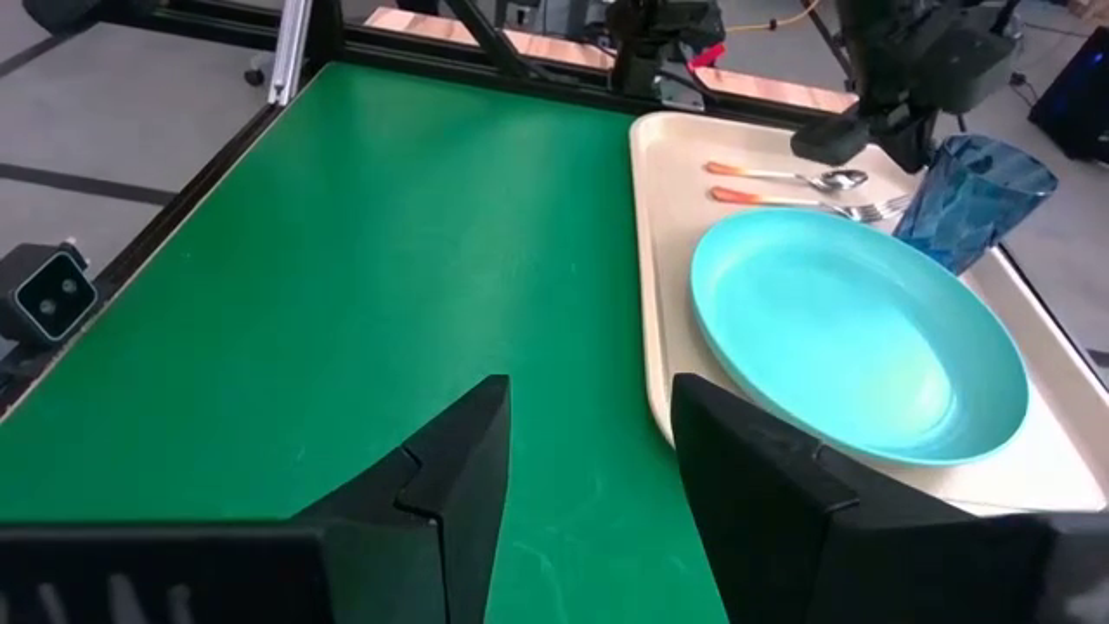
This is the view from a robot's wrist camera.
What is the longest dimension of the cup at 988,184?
11.3 cm
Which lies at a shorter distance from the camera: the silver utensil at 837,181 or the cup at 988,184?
The cup
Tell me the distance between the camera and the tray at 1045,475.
38.3 cm
